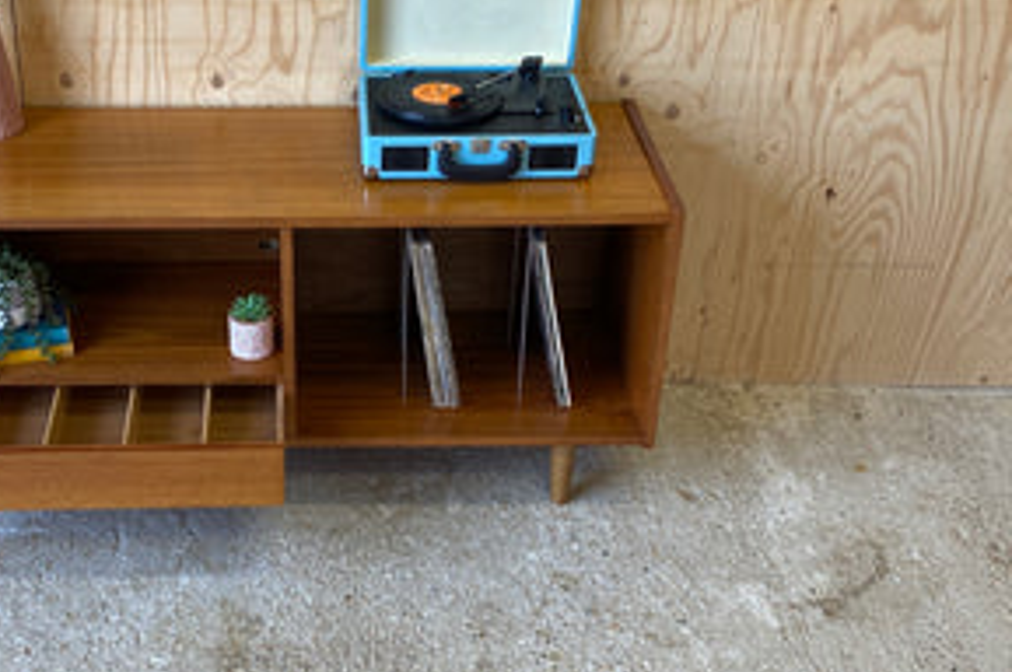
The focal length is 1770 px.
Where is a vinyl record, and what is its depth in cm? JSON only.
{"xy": [435, 103], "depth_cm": 263.2}
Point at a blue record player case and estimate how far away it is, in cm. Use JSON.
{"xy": [474, 43], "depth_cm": 279.6}
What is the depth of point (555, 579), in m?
2.700
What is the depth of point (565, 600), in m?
2.661
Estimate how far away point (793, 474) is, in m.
2.903
